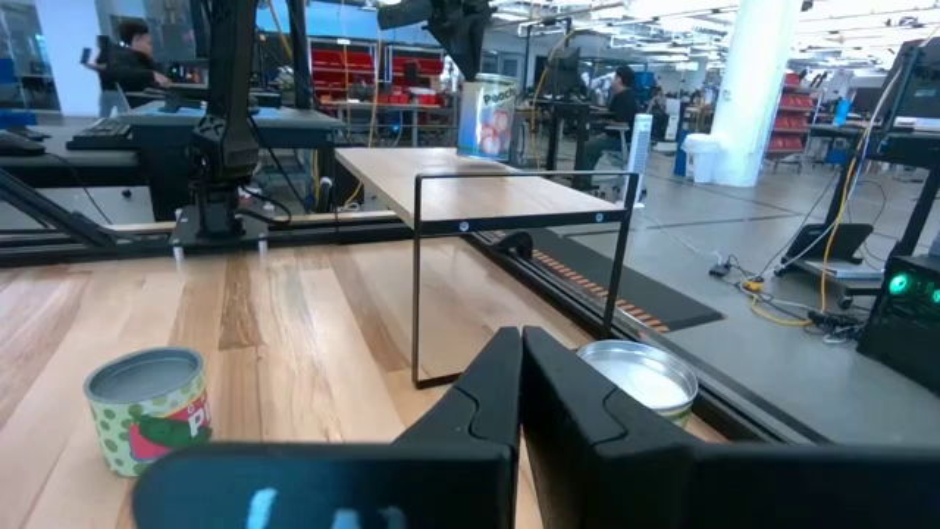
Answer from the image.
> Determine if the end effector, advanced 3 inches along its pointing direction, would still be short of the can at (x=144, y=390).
Yes.
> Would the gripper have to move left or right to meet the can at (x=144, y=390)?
Left.
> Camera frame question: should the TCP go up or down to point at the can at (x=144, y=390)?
Down.
